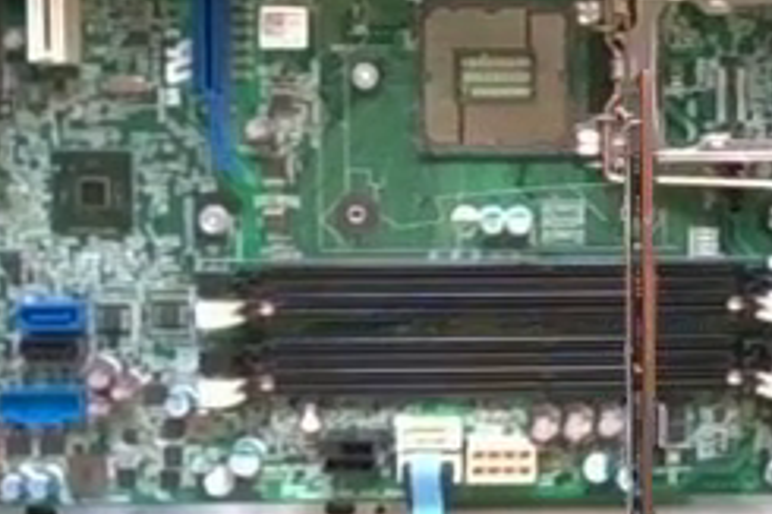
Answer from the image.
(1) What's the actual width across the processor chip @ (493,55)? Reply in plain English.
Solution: The width across the processor chip @ (493,55) works out to 1.6 in.
